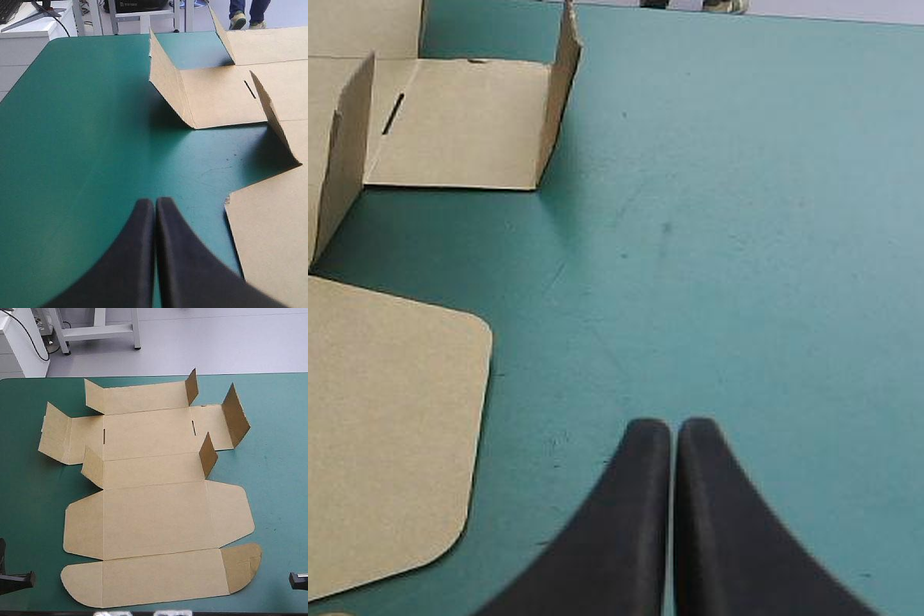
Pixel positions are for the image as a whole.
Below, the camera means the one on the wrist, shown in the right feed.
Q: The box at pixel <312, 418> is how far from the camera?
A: 338 mm
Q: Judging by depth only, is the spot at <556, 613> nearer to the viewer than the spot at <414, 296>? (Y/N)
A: Y
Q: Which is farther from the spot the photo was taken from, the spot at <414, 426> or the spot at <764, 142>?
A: The spot at <764, 142>
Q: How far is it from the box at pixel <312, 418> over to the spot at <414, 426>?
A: 43 mm
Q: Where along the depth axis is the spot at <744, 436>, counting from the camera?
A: 333 mm
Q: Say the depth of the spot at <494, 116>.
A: 545 mm
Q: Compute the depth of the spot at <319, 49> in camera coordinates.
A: 615 mm
